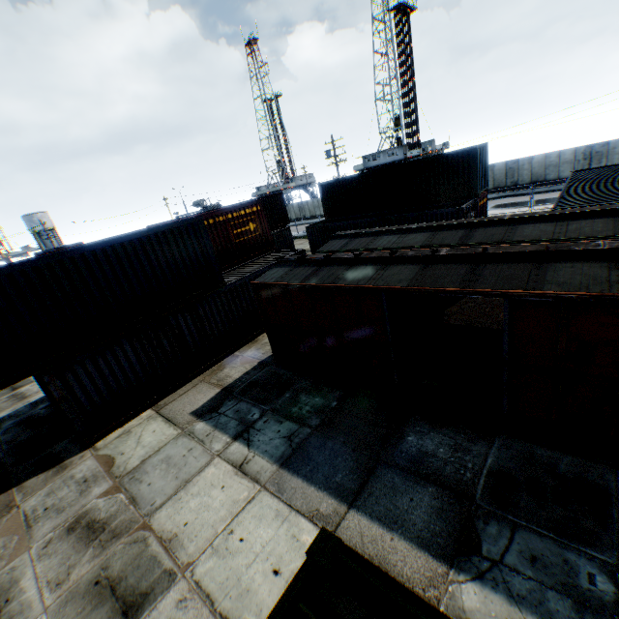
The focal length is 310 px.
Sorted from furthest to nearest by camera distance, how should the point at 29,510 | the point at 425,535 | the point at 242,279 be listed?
the point at 242,279
the point at 29,510
the point at 425,535

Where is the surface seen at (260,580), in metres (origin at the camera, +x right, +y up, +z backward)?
(-0.87, -4.86, -5.54)

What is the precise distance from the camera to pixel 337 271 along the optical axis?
9297 mm

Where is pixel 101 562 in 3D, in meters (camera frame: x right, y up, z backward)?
(-4.39, -5.33, -6.52)

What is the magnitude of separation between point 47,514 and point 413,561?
904 cm

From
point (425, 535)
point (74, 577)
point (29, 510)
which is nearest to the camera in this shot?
point (425, 535)

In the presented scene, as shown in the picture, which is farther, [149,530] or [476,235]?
[476,235]

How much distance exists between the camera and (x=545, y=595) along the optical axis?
4.54 metres

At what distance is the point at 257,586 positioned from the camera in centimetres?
547

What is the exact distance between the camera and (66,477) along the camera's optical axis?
359 inches

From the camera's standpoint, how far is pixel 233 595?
5430 millimetres

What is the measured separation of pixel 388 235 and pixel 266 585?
10.8 meters

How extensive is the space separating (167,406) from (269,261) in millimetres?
8588

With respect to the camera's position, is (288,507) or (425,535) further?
(288,507)

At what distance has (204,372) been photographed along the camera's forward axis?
1302 cm

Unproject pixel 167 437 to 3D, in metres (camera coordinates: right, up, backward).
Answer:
(-4.45, -4.03, -9.73)

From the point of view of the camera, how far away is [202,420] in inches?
399

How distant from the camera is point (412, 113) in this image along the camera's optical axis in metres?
49.6

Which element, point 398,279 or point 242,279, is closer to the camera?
point 398,279

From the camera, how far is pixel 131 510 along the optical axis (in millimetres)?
7551

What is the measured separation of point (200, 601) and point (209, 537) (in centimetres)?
110

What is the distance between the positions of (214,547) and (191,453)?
3073mm

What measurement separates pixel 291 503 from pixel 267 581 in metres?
1.44
